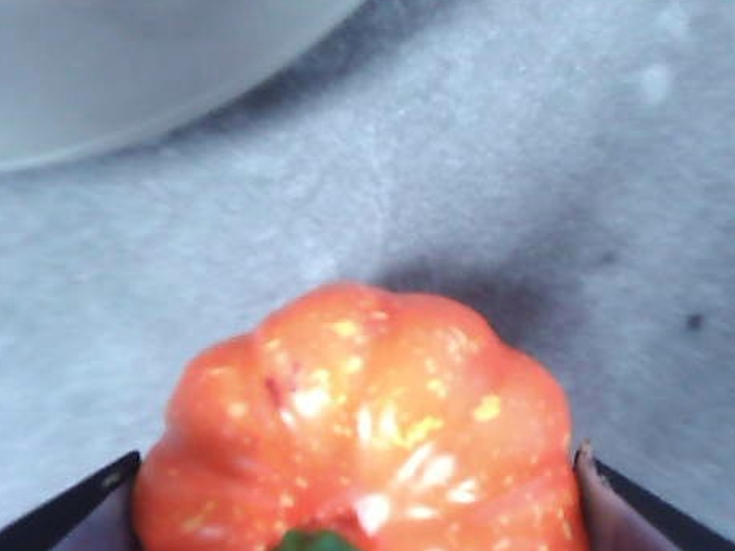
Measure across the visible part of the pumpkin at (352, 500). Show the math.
Physical span ≈ 6.9 cm
Endpoints: (135, 500), (577, 500)
Span in the image = 577 - 135 = 442 px
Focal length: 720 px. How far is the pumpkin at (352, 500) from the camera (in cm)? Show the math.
Distance from the camera = focal length × physical span / span in the image = 720 × 6.9 / 442 = 11.2 cm
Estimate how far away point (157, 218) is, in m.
0.17
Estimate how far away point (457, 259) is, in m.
0.17
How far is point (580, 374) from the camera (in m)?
0.17
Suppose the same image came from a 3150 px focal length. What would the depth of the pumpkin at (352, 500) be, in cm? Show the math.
Distance from the camera = focal length × physical span / span in the image = 3150 × 6.9 / 442 = 49.2 cm
